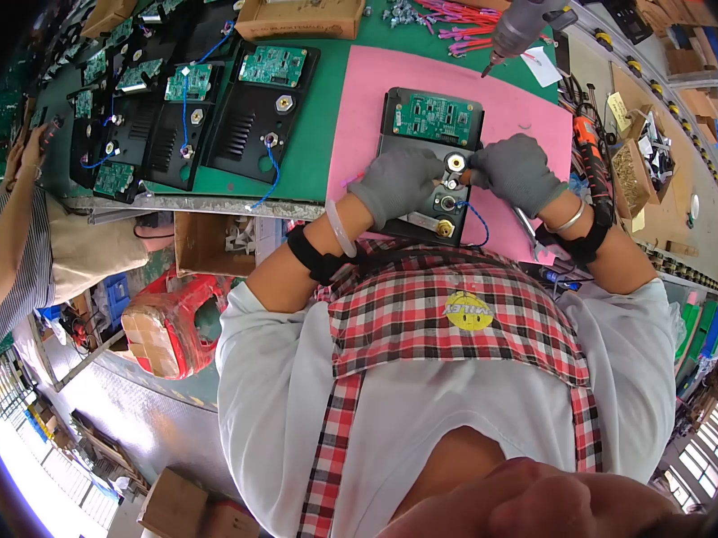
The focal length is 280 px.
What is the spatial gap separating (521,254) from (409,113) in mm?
274

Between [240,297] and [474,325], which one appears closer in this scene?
[474,325]

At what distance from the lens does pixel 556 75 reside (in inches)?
11.70

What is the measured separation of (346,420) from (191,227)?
0.80 metres

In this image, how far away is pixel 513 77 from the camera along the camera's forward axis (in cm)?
31.0

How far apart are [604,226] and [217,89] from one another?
1.709ft

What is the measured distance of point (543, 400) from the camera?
0.15m

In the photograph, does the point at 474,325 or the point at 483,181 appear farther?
the point at 483,181

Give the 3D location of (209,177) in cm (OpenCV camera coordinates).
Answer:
(-22.7, -13.5, 35.5)

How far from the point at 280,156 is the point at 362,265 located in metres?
0.18

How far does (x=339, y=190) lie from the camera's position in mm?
355

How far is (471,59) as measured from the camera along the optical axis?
30.4 centimetres

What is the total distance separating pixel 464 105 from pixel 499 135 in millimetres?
99

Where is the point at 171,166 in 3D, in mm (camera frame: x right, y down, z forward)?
(-297, -157, 338)

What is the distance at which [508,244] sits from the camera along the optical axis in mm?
372

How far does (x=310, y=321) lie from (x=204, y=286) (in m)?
0.84

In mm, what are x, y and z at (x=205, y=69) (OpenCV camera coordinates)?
(-229, -285, 273)

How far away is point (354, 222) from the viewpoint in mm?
286

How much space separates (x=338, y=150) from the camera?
13.43 inches

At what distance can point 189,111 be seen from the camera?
11.90 inches
